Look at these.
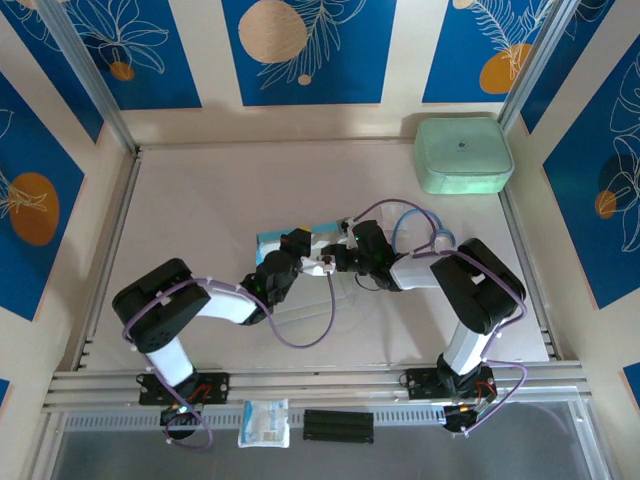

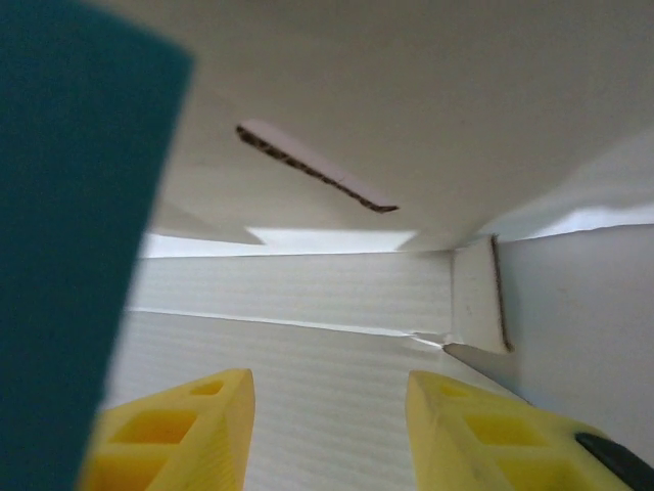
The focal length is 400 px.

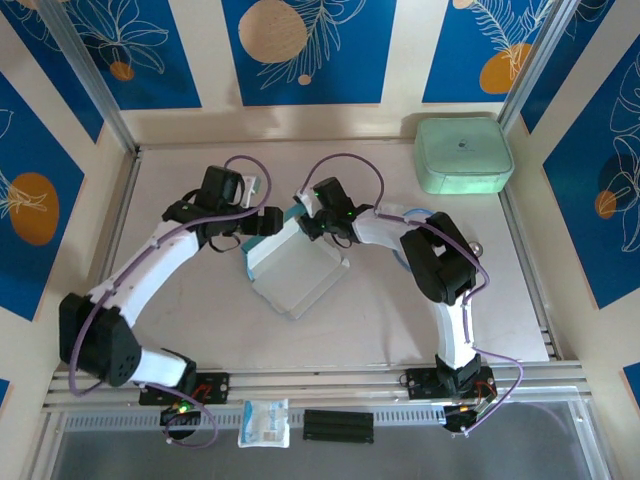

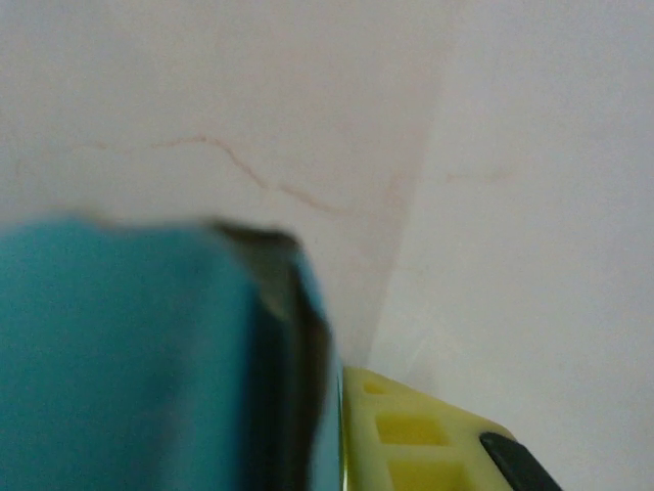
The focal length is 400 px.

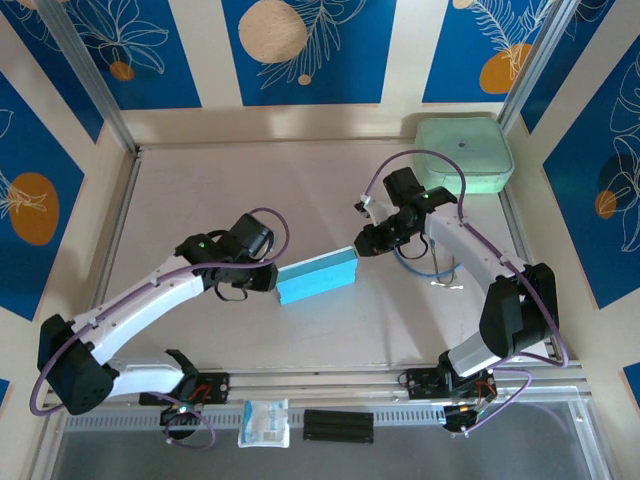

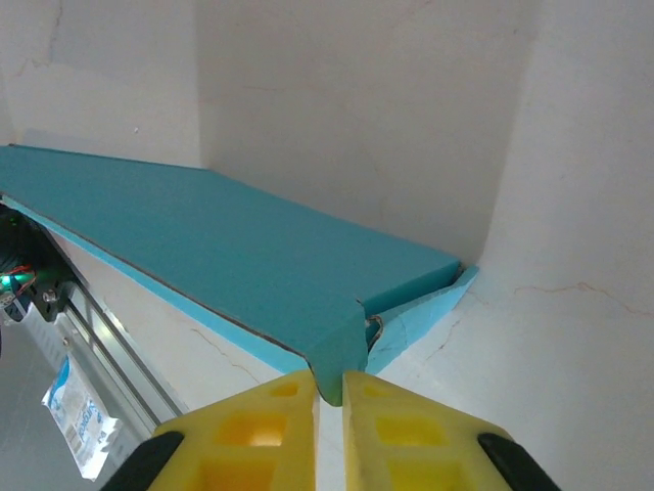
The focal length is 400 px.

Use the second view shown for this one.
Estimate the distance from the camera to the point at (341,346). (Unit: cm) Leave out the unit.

12.7

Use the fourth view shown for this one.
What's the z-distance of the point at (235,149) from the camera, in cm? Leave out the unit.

17.3

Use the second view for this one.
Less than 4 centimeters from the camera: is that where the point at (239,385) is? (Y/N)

N

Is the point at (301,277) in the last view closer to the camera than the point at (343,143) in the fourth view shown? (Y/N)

Y

